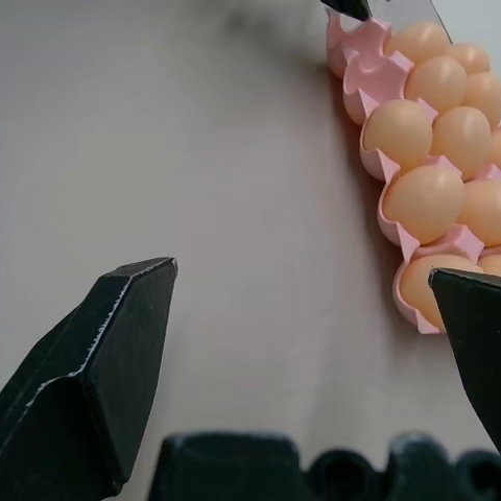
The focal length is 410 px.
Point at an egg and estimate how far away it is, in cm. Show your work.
Pixel: (423, 200)
Endpoints: (404, 228), (449, 168)
Size in the image = √((449 - 404)² + (228 - 168)²) = 75 px
Physical size ≈ 4.0 cm
Depth = focal length × physical size / size in the image = 410 × 4.0 / 75 = 21.9 cm
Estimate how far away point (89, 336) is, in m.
0.062
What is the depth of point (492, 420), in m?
0.079
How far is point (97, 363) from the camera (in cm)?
5.9
